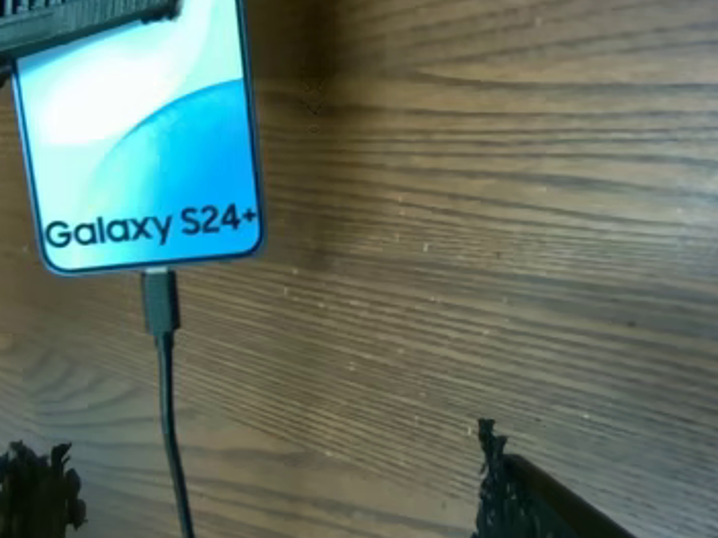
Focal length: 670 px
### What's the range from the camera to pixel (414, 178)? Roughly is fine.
Around 26 centimetres.

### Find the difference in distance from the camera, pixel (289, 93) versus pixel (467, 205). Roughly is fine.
Around 4 centimetres.

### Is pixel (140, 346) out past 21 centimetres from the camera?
Yes.

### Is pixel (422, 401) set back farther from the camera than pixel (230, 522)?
No.

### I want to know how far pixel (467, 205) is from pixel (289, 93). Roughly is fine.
Around 10 centimetres.

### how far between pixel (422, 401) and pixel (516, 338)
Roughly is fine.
Around 5 centimetres.

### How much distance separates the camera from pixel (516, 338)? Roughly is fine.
Around 24 centimetres.

